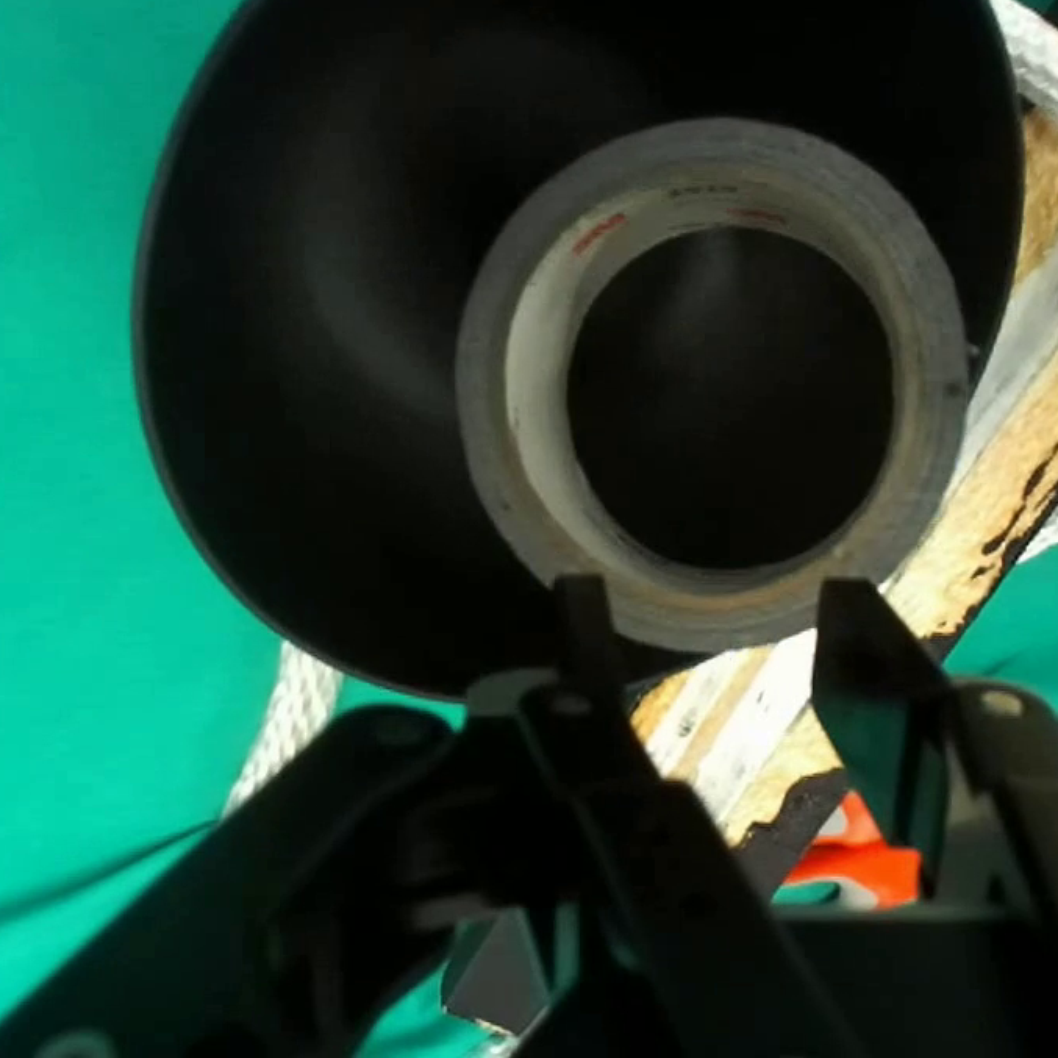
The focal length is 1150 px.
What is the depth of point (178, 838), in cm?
33.8
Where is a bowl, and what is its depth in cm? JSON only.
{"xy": [300, 322], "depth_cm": 24.3}
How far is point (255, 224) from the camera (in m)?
0.222
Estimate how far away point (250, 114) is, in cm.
20.4
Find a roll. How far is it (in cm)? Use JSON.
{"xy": [514, 388], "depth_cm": 20.9}
